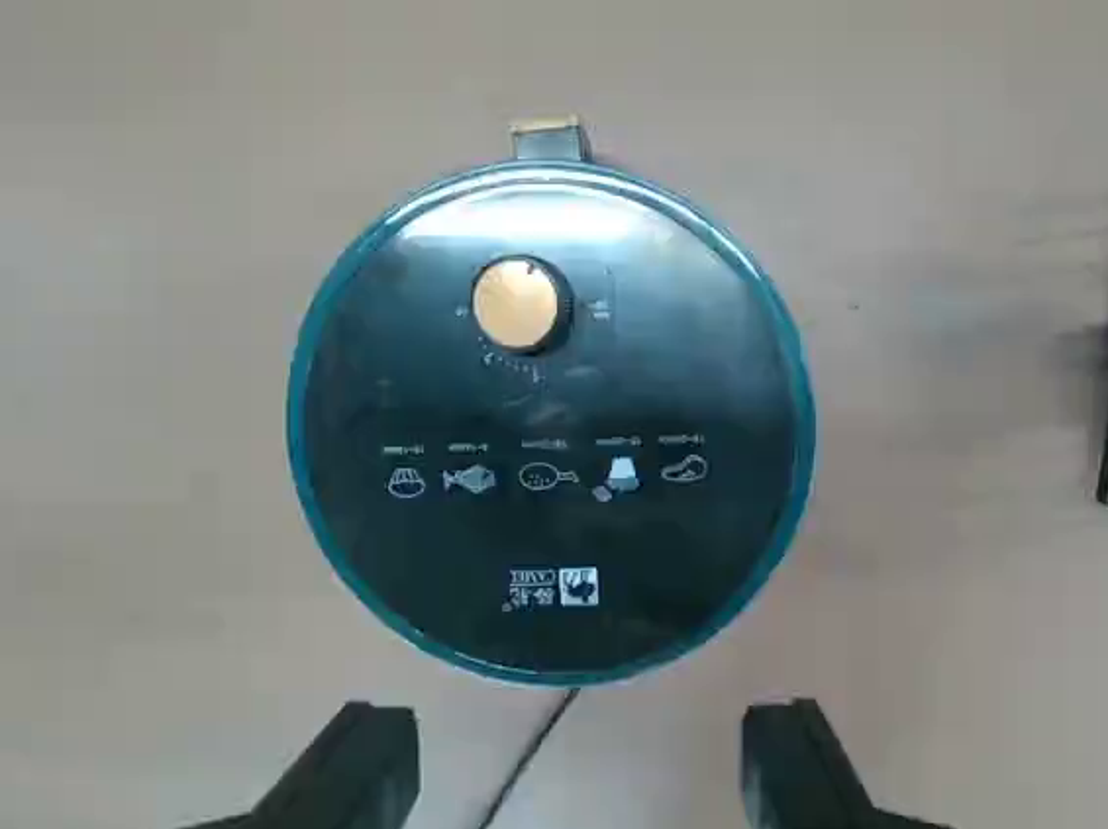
<question>Not the length, the width: how wide is the knob? Use a full sentence.</question>
<answer>Side to side, the width of the knob is about 35 mm.</answer>
<question>How far away does the knob sit from the point where this was shot? Use a full sentence.</question>
<answer>Measured from the camera, the knob is 266 mm away.</answer>
